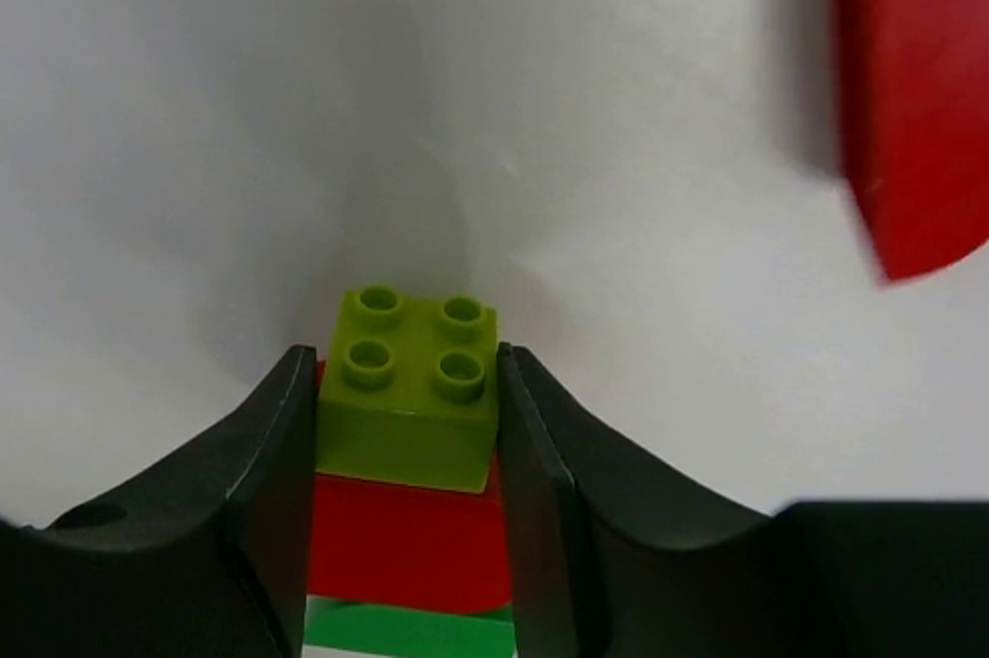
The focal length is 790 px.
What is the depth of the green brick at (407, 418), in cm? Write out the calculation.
Physical span ≈ 3.6 cm
Edge pixels: (399, 483), (422, 301)
Span in pixels = √((422 - 399)² + (483 - 301)²) = 183 px
Distance from the camera = focal length × physical span / span in pixels = 790 × 3.6 / 183 = 15.5 cm
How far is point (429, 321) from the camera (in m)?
0.156
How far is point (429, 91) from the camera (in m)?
0.147
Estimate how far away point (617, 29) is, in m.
0.135
